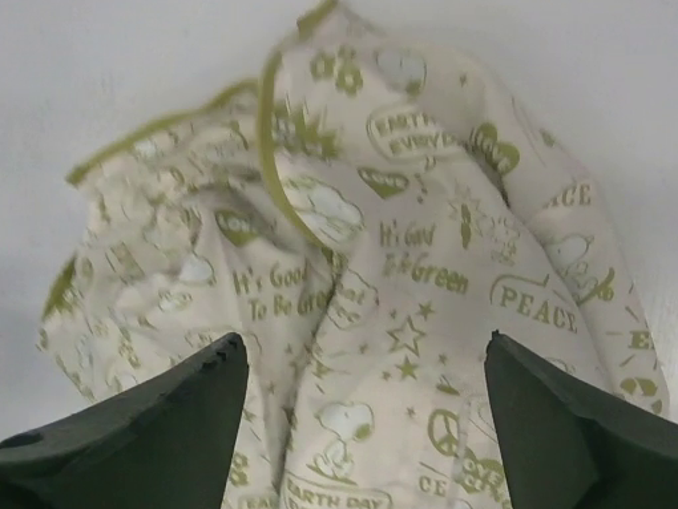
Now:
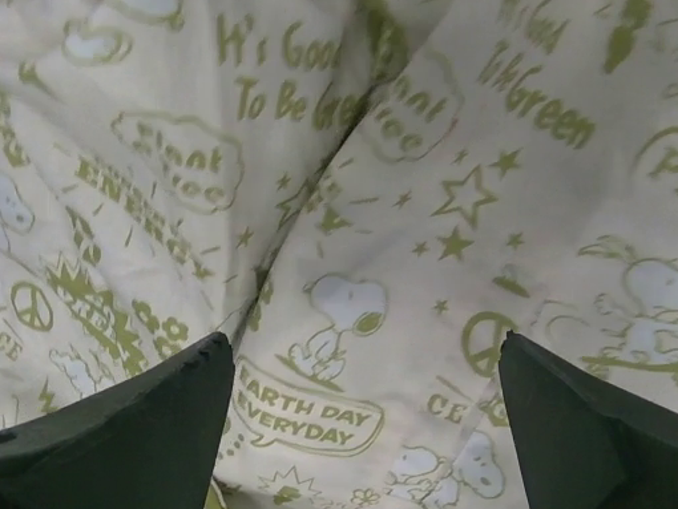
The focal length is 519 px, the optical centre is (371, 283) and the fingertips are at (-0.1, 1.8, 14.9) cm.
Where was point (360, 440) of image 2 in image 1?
out of view
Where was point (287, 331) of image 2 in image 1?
[311, 446]
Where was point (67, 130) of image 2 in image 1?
[162, 345]
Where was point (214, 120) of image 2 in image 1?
[242, 325]
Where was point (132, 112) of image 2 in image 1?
[194, 329]
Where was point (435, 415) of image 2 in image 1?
[426, 492]
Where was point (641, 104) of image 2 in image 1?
[484, 264]
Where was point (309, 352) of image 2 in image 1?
[327, 459]
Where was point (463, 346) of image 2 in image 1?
[430, 437]
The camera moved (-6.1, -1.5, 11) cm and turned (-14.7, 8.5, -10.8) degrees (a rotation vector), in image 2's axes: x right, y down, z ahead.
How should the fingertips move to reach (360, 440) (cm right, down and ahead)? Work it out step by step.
Same point in image 1: out of view, so can't triangulate
Depth ≈ 24.4 cm
Right of the camera = (x - centre x) · depth / focal length = (360 - 371) · 24.4 / 519 = -0.5 cm
Down from the camera = (y - centre y) · depth / focal length = (440 - 283) · 24.4 / 519 = 7.4 cm
Offset = (right, down, depth) - fingertips = (-0.5, 7.4, 24.4) - (-0.1, 1.8, 14.9) = (-0.4, 5.6, 9.5) cm
If I closed now, would that point be between the fingertips? no
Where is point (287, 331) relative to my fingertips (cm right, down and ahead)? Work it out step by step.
Same point in image 1: (311, 446)
Lens distortion: small
Without the rotation = (311, 446) rotated by (14.7, -8.5, 10.8) degrees = (218, 290)
Parallax in x = 218 - 287 = -69 px
Pixels from centre = 218 - 371 = -153 px
Depth = (focal length · move right - pixels from centre · move ahead) / parallax = (519 · (-6.1) - (-153) · 11) / (-69) = (-3165.9 - (-1683)) / (-69) = -1482.9 / (-69) = 21.5 cm
Right of the camera = (x - centre x) · depth / focal length = (287 - 371) · 21.5 / 519 = -3.5 cm
Down from the camera = (y - centre y) · depth / focal length = (331 - 283) · 21.5 / 519 = 2.0 cm
Offset = (right, down, depth) - fingertips = (-3.5, 2.0, 21.5) - (-0.1, 1.8, 14.9) = (-3.4, 0.2, 6.6) cm
If I closed now, would that point be between the fingertips? no
